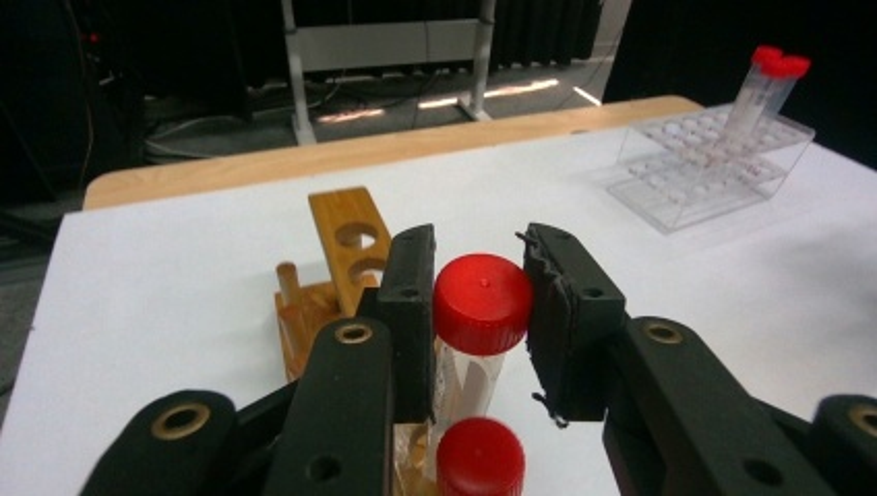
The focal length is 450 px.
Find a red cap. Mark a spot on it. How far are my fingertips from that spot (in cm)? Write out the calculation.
Where the fingertips would meet: pixel (476, 278), depth ≈ 11.4 cm
Red cap: pixel (482, 300), depth ≈ 8.7 cm
Forward = object depth - fingertip depth = 8.7 - 11.4 = -2.7 cm
Right of the fingertips ≈ -0.1 cm
Down from the fingertips ≈ 0.3 cm
Total distance = √(forward² + right² + down²) = √((-2.7)² + (-0.1)² + 0.3²) = 2.7 cm
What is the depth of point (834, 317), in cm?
33.2
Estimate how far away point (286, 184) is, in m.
0.415
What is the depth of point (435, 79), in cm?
227.7
